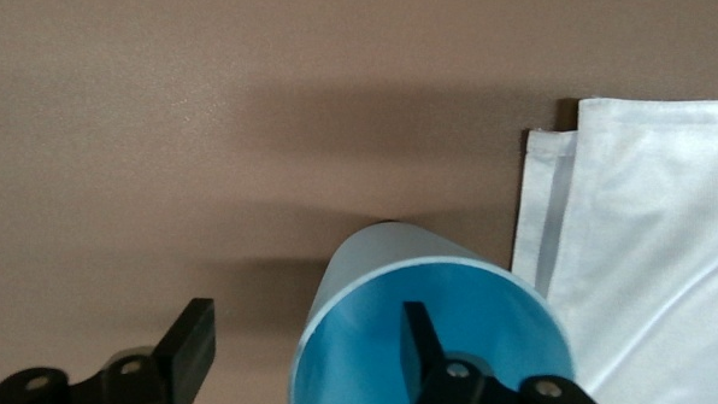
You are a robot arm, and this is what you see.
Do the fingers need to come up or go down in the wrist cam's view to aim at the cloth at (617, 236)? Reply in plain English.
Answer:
In the picture, up.
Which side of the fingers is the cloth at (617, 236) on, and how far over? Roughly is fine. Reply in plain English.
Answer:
Roughly 13 centimeters right.
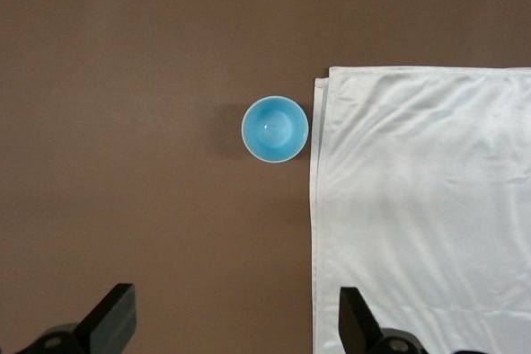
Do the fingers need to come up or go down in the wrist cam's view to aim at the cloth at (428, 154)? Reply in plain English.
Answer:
In the picture, up.
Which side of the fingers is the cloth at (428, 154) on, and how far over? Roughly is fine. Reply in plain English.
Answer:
Roughly 24 centimeters right.
